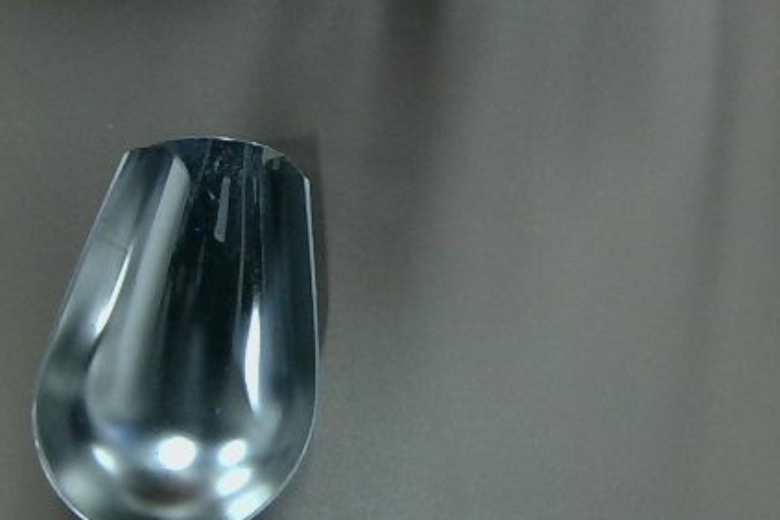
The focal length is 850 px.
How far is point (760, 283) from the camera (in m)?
0.352
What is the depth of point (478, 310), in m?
0.342
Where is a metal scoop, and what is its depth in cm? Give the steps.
Pixel: (176, 395)
Opposite edges: (37, 390), (314, 390)
Size in the image = 314 - 37 = 277 px
Real size ≈ 9.4 cm
Depth = focal length · real size / size in the image = 850 · 9.4 / 277 = 28.8 cm
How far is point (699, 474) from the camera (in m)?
0.348
